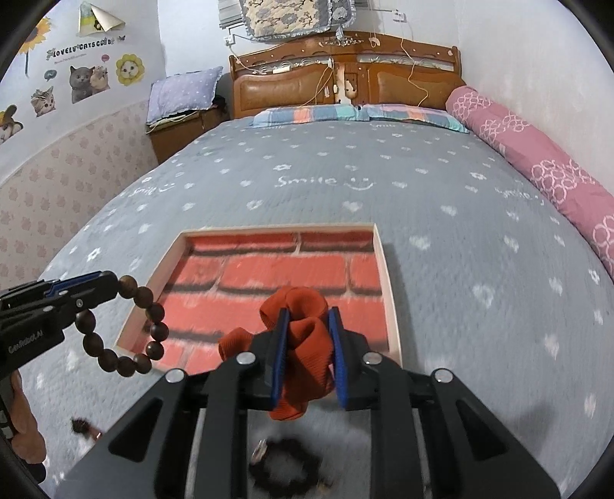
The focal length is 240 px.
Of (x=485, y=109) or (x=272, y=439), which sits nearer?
(x=272, y=439)

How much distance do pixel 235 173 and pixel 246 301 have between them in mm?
489

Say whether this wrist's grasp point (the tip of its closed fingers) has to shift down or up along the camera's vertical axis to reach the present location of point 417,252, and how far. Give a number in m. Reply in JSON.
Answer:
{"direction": "up", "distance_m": 0.036}

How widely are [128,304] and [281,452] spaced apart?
1.052ft

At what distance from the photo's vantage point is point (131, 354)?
20.2 centimetres

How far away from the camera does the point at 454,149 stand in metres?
0.739

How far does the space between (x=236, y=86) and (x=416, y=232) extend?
181.9 centimetres

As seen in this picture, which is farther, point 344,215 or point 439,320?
point 344,215

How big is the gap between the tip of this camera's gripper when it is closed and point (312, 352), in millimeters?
37

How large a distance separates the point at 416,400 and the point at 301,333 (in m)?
0.057

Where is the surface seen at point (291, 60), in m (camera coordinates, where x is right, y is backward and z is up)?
(-0.122, -1.348, 1.438)

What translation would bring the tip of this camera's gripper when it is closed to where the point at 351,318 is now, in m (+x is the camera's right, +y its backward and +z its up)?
(0.049, -0.133, -0.040)

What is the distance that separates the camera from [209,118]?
146.0cm

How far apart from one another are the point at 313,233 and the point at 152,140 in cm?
199.9

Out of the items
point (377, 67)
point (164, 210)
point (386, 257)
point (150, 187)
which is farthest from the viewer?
point (377, 67)

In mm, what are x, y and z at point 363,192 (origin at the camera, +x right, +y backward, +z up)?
(120, -493, 129)

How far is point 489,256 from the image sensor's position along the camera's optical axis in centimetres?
30.7

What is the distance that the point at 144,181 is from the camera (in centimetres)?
76.0

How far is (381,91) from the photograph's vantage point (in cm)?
130.3

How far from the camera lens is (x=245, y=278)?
0.324m

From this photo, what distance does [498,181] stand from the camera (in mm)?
519

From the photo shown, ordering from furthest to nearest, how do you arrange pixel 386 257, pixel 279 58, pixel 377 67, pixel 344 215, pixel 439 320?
pixel 279 58, pixel 377 67, pixel 344 215, pixel 386 257, pixel 439 320

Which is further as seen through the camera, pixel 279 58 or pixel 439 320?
pixel 279 58

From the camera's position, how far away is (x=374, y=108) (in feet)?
3.824

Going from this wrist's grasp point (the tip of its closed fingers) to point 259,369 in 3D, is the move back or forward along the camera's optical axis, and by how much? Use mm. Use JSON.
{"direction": "back", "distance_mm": 57}

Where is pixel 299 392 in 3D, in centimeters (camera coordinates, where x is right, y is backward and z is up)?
(-0.4, -8.5, -5.8)

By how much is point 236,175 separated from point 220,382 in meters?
0.665
